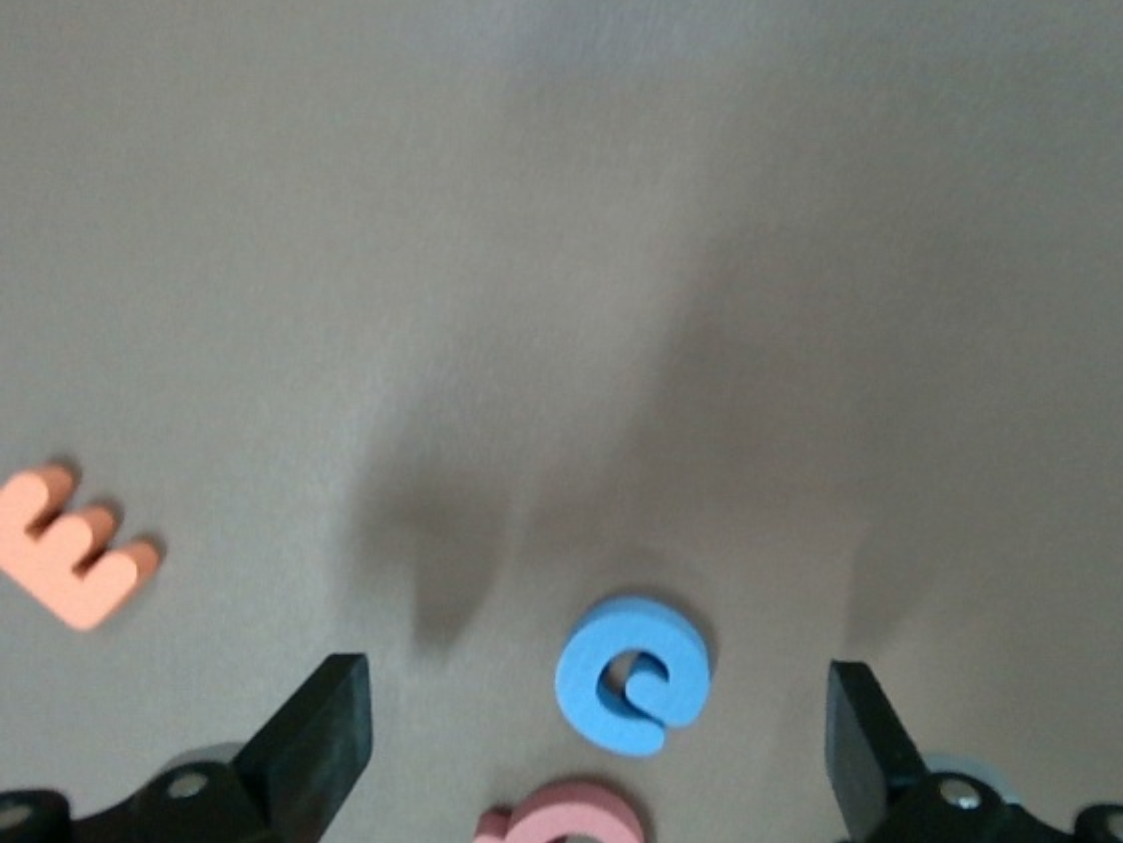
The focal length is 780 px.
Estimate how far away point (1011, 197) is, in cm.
15.5
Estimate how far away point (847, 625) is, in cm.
16.8
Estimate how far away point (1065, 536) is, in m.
0.17
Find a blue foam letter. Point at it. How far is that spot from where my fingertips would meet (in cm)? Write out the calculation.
Where the fingertips would meet: at (599, 698), depth ~ 16.4 cm
Blue foam letter: at (632, 673), depth ~ 16.3 cm
Ahead = object depth - fingertip depth = 16.3 - 16.4 = -0.1 cm
Right of the fingertips ~ 0.7 cm
Down from the fingertips ~ -0.6 cm
Straight-line distance = sqrt(ahead**2 + right**2 + down**2) = sqrt((-0.1)**2 + 0.7**2 + (-0.6)**2) = 0.9 cm
